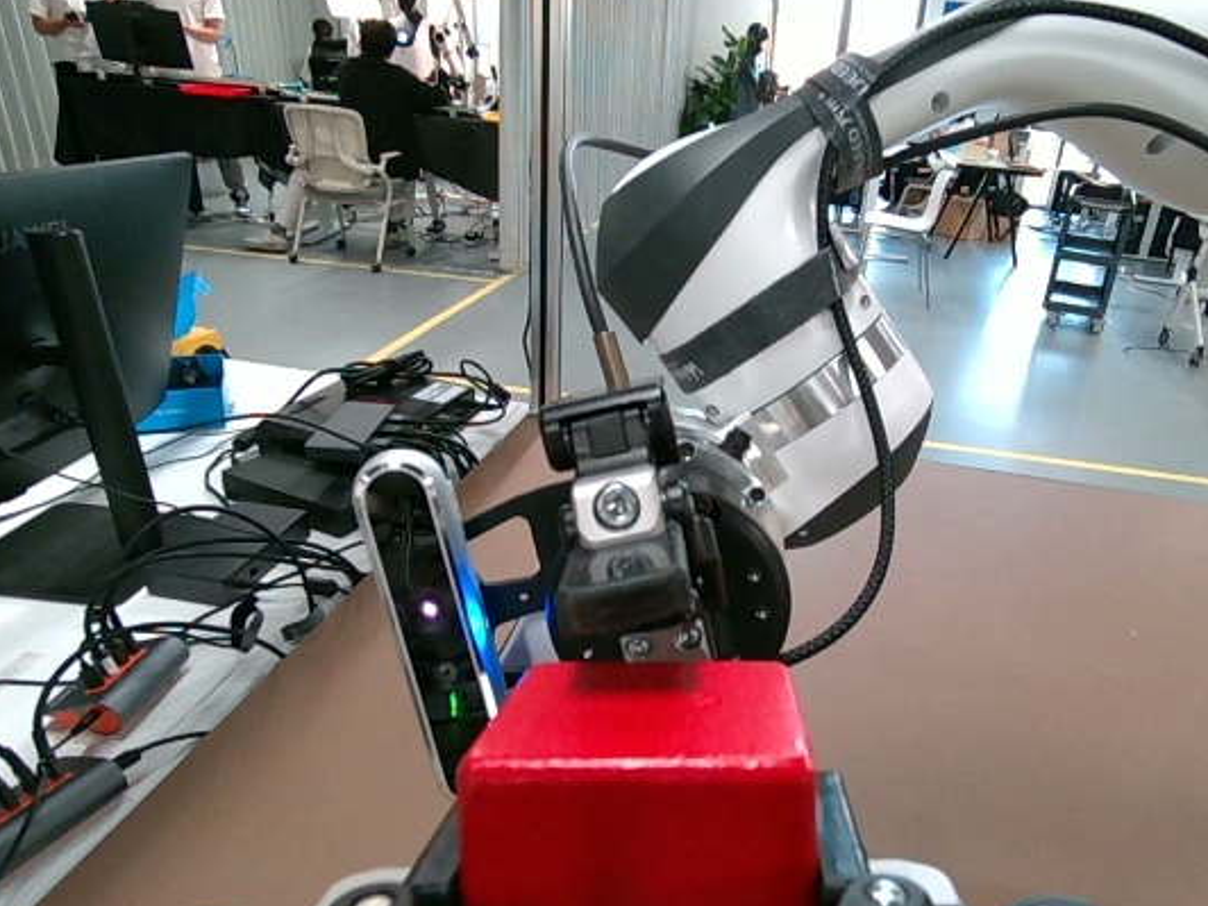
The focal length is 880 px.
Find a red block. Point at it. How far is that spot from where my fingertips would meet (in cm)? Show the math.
Where the fingertips would meet: at (655, 819), depth ≈ 16.4 cm
Red block: at (641, 850), depth ≈ 11.6 cm
Ahead = object depth − fingertip depth = 11.6 − 16.4 = -4.8 cm
Right of the fingertips ≈ 0.1 cm
Down from the fingertips ≈ -1.4 cm
Total distance = √(ahead² + right² + down²) = √((-4.8)² + 0.1² + (-1.4)²) = 5.0 cm
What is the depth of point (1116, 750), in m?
0.79
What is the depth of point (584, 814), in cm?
11.6
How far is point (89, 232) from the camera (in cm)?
87.1
